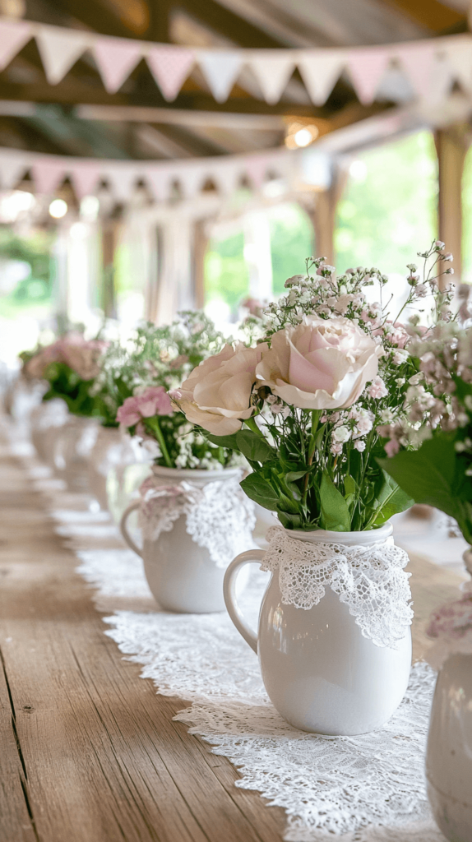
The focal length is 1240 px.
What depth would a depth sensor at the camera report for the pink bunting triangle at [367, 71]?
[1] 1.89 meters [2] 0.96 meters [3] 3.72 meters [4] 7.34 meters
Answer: 3
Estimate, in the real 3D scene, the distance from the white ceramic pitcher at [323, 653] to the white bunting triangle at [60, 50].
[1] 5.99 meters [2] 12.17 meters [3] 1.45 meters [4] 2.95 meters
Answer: 4
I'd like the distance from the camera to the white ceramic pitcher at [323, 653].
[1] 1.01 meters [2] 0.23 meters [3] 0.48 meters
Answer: 1
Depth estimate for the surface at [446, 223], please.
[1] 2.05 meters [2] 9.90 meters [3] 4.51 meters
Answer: 3
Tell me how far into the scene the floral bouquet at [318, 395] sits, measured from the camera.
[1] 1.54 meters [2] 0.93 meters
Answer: 2
